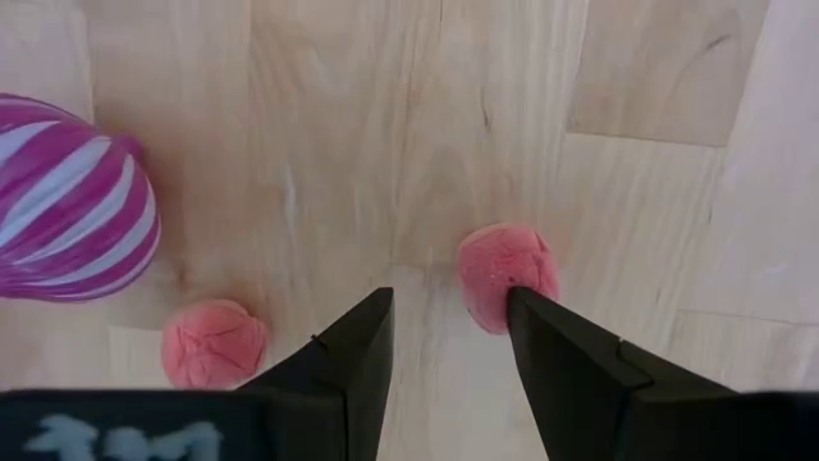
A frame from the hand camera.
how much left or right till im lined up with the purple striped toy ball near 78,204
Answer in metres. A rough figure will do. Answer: Left: 0.08 metres
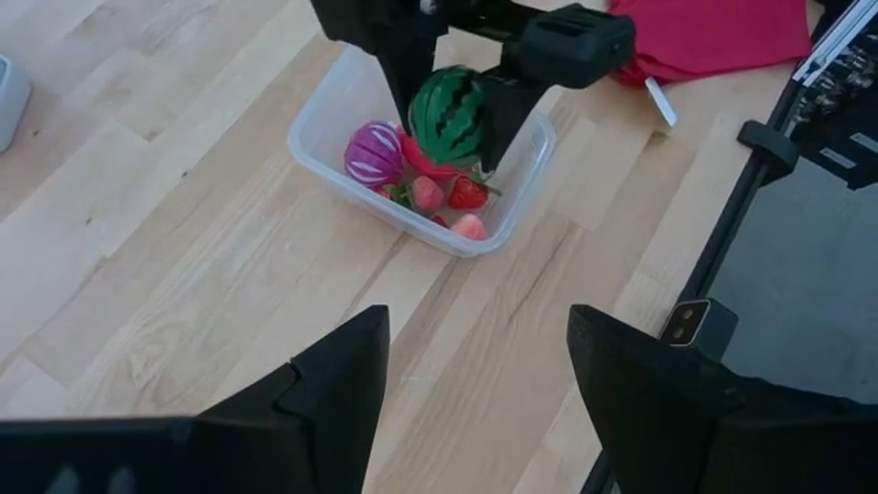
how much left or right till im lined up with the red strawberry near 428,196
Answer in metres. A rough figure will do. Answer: Left: 0.02 metres
